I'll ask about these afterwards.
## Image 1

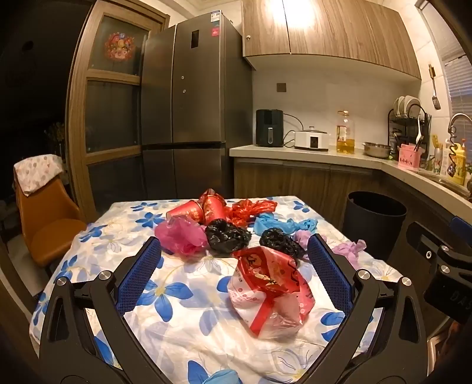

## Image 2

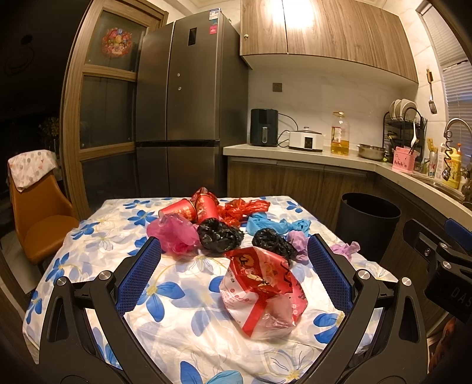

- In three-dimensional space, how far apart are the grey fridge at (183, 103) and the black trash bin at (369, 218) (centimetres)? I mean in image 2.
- around 110.4cm
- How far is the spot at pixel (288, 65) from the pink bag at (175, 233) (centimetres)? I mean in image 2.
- around 155.7cm
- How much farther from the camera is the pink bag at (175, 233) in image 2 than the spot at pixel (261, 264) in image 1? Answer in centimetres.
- 7.0cm
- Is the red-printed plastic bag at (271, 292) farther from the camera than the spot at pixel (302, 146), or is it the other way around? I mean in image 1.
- the spot at pixel (302, 146)
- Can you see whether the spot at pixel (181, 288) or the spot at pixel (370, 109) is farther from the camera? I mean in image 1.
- the spot at pixel (370, 109)
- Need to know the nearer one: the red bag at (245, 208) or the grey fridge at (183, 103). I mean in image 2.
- the red bag
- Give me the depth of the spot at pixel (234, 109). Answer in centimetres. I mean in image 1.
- around 114.7cm
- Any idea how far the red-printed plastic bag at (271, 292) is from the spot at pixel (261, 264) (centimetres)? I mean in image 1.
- around 5.7cm
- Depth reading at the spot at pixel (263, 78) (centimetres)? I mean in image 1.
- around 143.1cm
